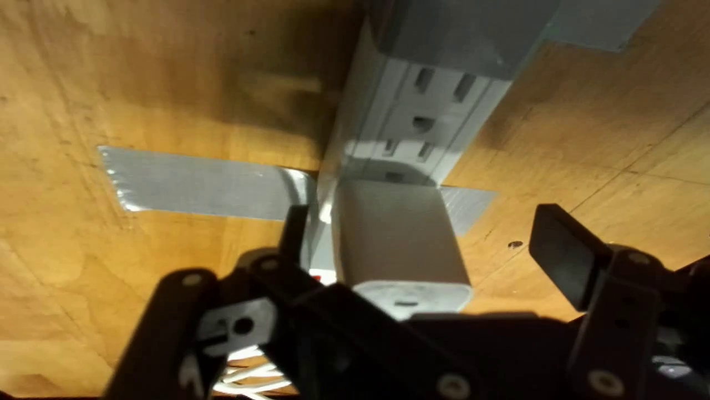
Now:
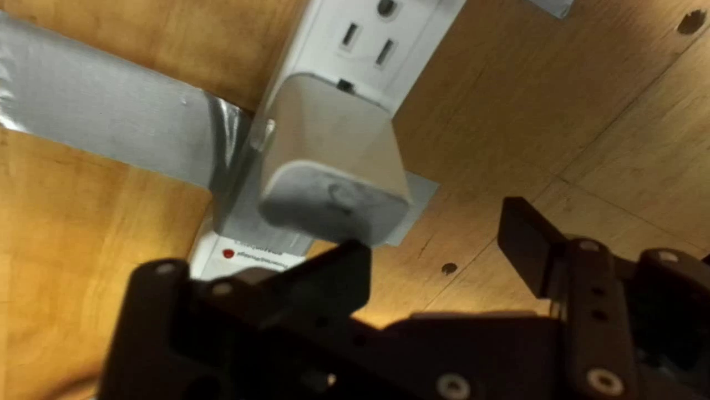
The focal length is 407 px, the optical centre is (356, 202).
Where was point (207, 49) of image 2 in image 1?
[268, 139]
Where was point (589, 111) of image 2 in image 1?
[658, 117]
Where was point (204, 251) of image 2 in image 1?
hidden
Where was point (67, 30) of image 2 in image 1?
[157, 147]
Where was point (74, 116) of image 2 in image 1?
[178, 196]
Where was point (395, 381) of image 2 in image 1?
on the gripper
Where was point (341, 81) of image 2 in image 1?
[388, 173]
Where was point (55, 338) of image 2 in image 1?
hidden
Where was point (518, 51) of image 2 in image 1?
[569, 86]
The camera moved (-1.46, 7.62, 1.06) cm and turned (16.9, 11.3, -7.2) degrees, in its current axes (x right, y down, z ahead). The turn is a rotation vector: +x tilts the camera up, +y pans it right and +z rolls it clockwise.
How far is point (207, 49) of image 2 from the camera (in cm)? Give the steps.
Same point in image 1: (268, 139)
Lens distortion: small
Corrected for the turn = (268, 139) rotated by (-16.9, -11.3, 7.2) degrees = (181, 243)
Parallax in y = 243 - 49 = 194 px
Pixels from centre = 243 - 202 = 41 px
Depth = (focal length · move down - pixels from centre · move ahead) / parallax = (407 · 7.62 - 41 · 1.06) / 194 = (3101.34 - 43.46) / 194 = 3057.88 / 194 = 15.8 cm
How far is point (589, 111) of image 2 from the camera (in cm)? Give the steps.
Same point in image 1: (658, 117)
Lens distortion: small
Corrected for the turn = (658, 117) rotated by (-16.9, -11.3, 7.2) degrees = (547, 270)
Parallax in y = 270 - 111 = 159 px
Pixels from centre = 270 - 202 = 68 px
Depth = (focal length · move down - pixels from centre · move ahead) / parallax = (407 · 7.62 - 68 · 1.06) / 159 = (3101.34 - 72.08) / 159 = 3029.26 / 159 = 19.1 cm
